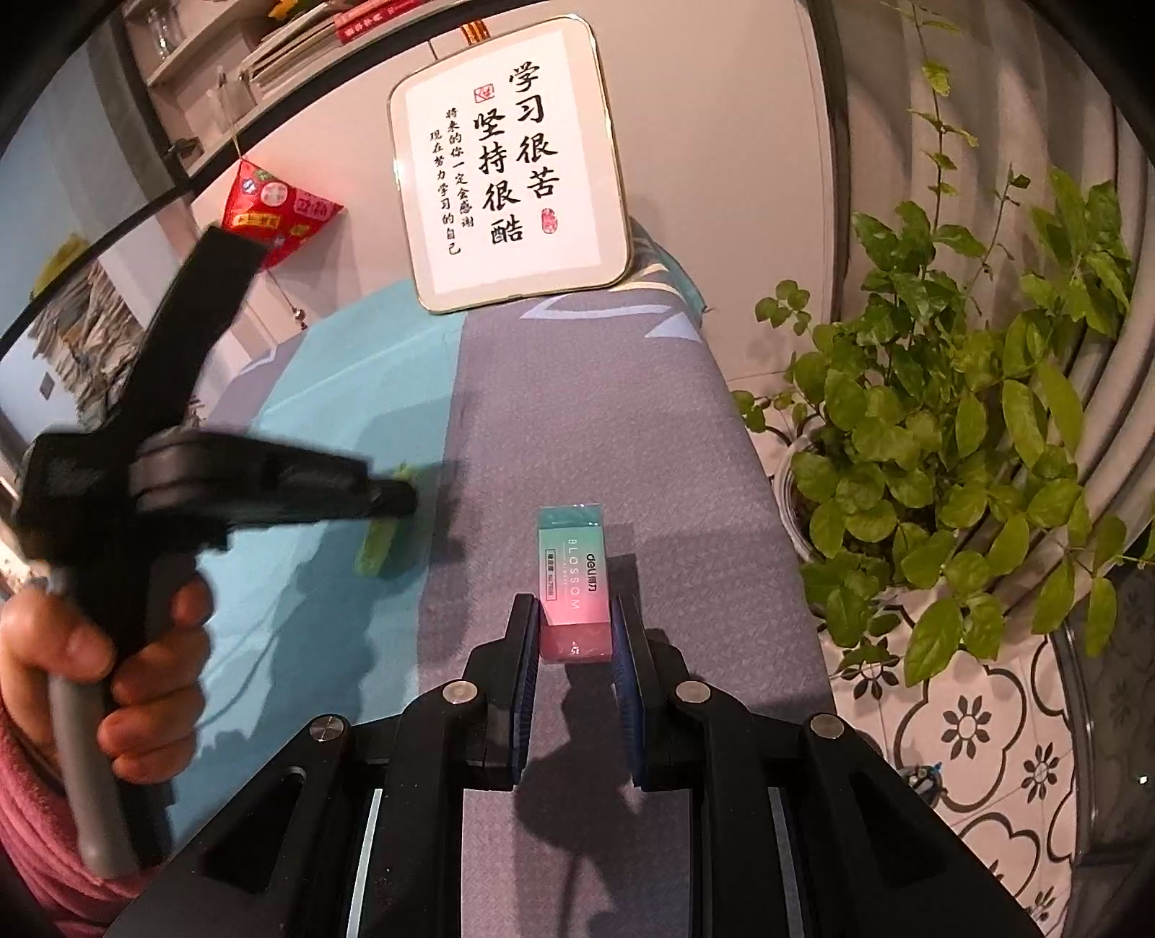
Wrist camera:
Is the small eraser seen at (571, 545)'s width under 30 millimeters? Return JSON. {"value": true}
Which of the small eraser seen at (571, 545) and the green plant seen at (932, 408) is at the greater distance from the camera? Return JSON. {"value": "green plant"}
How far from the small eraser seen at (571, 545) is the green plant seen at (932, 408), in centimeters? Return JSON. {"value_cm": 41}
